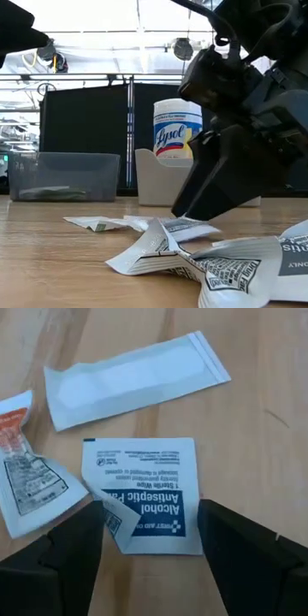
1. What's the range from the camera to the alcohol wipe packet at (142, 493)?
Approximately 11.5 cm.
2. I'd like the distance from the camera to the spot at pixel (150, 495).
Approximately 11.5 cm.
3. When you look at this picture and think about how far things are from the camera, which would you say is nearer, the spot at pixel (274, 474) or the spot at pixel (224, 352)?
The spot at pixel (274, 474).
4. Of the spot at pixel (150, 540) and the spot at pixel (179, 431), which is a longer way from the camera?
The spot at pixel (179, 431).
